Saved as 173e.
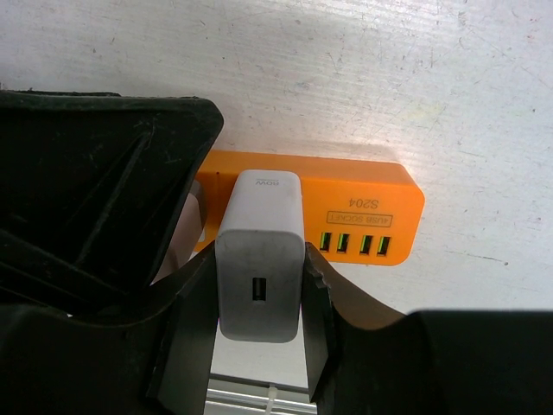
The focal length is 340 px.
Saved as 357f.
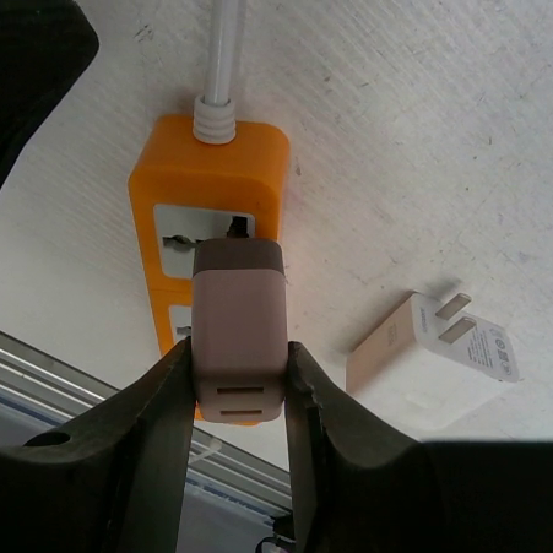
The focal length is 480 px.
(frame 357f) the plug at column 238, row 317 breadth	1.0 inches
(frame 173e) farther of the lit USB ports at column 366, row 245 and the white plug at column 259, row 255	The lit USB ports
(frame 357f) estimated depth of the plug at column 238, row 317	5.1 inches
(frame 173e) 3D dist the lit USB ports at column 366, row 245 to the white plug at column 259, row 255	3.2 inches
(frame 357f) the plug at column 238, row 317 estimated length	2.3 inches
